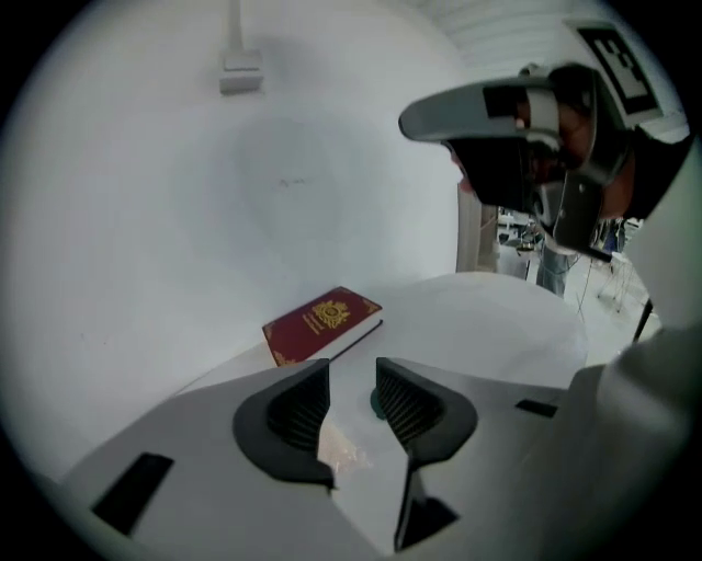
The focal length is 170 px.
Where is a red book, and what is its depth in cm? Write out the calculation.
Location: (330, 324)
Edges: (273, 355), (374, 302)
Span in the image = √((374 − 273)² + (355 − 302)²) = 114 px
True span ≈ 21.8 cm
Distance = focal length × true span / span in the image = 170 × 21.8 / 114 = 32.5 cm
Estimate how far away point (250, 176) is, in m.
0.25
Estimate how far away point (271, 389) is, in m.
0.07
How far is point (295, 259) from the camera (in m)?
0.35
